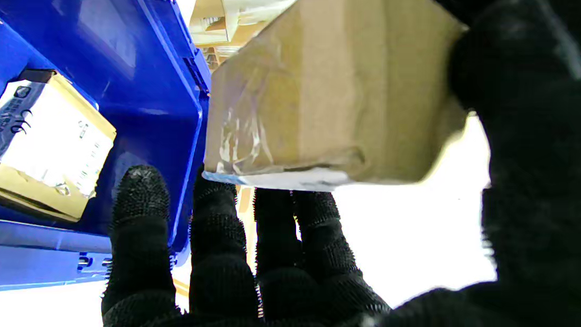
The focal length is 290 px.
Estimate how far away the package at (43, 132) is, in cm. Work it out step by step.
Real span ≈ 11.9 cm
Opposite edges: (16, 209), (63, 77)
Span in pixels = sqrt((63 - 16)^2 + (209 - 77)^2) = 140 px
Distance from the camera = focal length * real span / span in pixels = 290 * 11.9 / 140 = 24.6 cm
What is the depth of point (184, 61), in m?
0.29
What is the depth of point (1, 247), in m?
0.11
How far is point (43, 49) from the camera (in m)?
0.27
